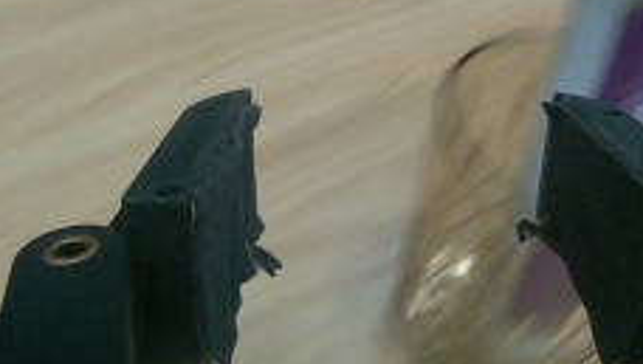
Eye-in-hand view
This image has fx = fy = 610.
[request] Let me know the depth of point (57, 134). (in centimetres)
[reply] approx. 27.8 centimeters
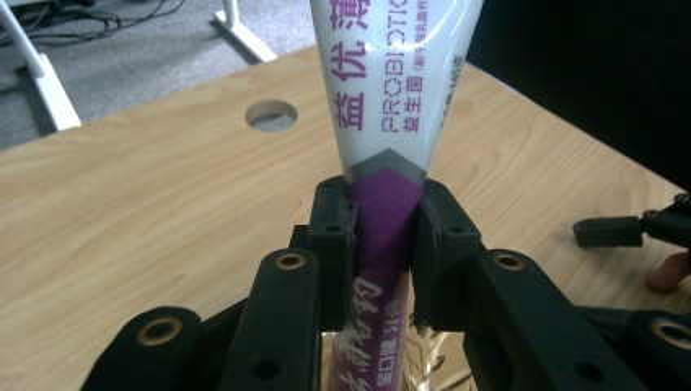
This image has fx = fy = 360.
[request] Let me know the depth of point (93, 30). (in centimetres)
[reply] approx. 146.9 centimeters
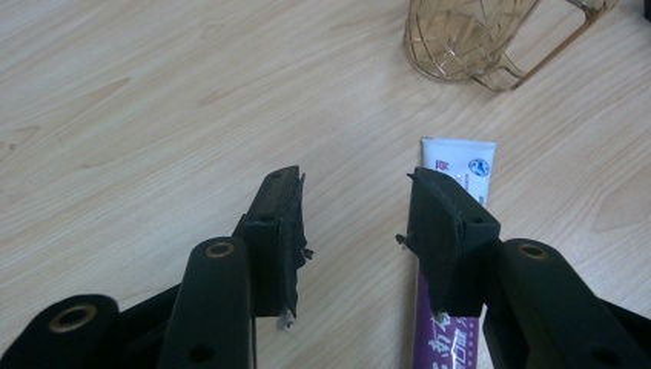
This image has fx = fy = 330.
[request] Let me know the depth of point (585, 105). (in centimetres)
[reply] approx. 23.2 centimeters
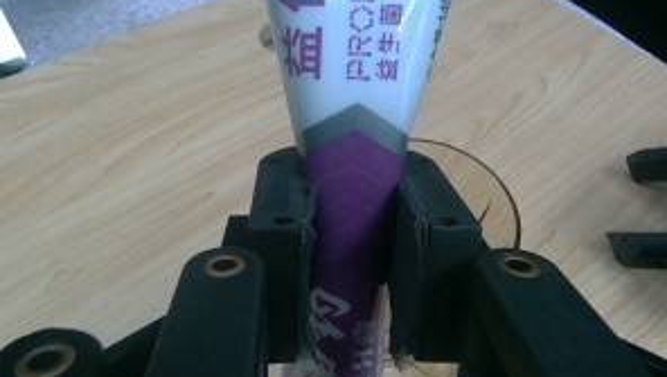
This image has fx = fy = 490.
[request] Let me know the depth of point (544, 170). (in centimetres)
[reply] approx. 36.0 centimeters
